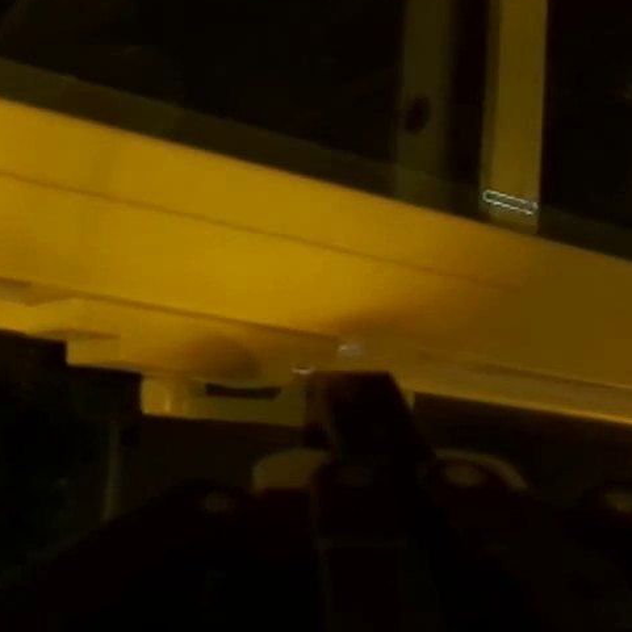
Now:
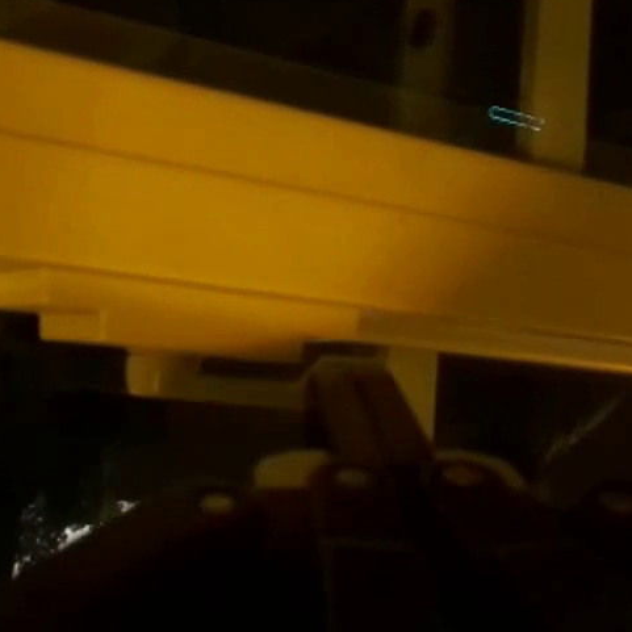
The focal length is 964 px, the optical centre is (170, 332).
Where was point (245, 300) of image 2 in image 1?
[251, 334]
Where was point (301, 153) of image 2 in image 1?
[303, 205]
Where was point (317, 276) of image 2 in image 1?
[317, 315]
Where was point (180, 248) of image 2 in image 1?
[195, 285]
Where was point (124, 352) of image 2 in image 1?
[139, 376]
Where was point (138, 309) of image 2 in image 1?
[156, 339]
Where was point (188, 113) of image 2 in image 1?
[204, 167]
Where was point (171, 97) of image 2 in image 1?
[189, 153]
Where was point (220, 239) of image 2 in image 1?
[230, 278]
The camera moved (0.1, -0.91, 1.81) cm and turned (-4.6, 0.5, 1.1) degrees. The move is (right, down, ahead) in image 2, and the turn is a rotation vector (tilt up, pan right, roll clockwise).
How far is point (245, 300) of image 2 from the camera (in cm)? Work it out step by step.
In image 1: (251, 334)
Lens distortion: small
Corrected for the turn = (251, 334) rotated by (4.6, -0.5, -1.1) degrees = (242, 255)
Shift in y = 255 − 300 = -45 px
Pixels from centre = 255 − 332 = -77 px
Depth = (focal length × move down − pixels from centre × move ahead) ÷ shift = (964 × (-0.91) − (-77) × 1.81) ÷ (-45) = (-877.24 − (-139.37)) ÷ (-45) = -737.87 ÷ (-45) = 16.4 cm
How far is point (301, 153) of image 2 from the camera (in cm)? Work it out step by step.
In image 1: (303, 205)
Lens distortion: small
Corrected for the turn = (303, 205) rotated by (4.6, -0.5, -1.1) degrees = (293, 123)
Shift in y = 123 − 153 = -30 px
Pixels from centre = 123 − 332 = -209 px
Depth = (focal length × move down − pixels from centre × move ahead) ÷ shift = (964 × (-0.91) − (-209) × 1.81) ÷ (-30) = (-877.24 − (-378.29)) ÷ (-30) = -498.95 ÷ (-30) = 16.6 cm
